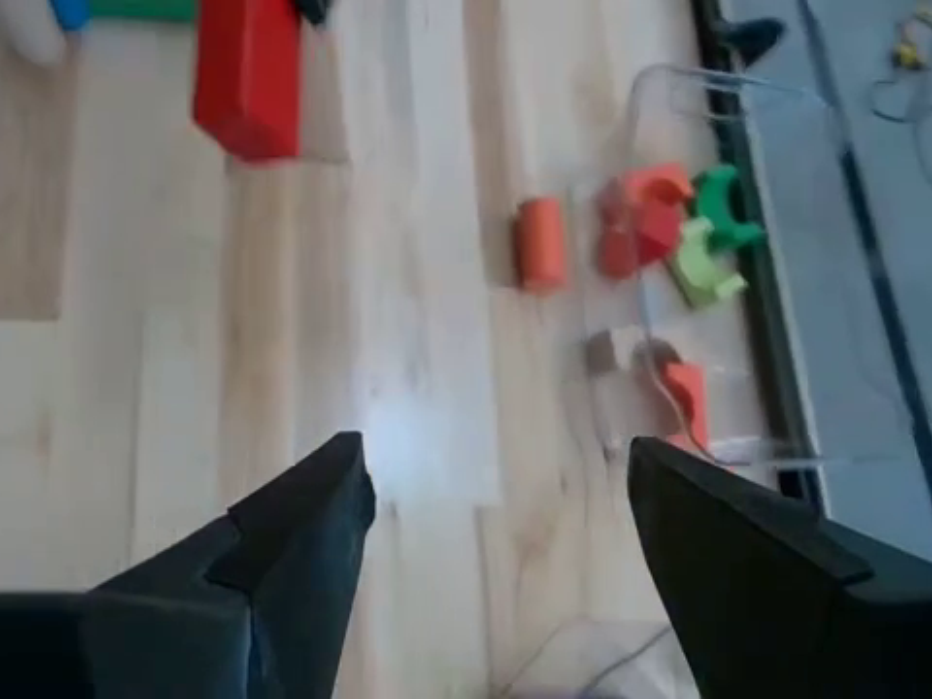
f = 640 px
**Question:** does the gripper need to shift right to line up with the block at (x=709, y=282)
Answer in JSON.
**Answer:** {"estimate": true}

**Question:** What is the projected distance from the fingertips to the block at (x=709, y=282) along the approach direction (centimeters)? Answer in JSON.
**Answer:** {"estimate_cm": 37.4}

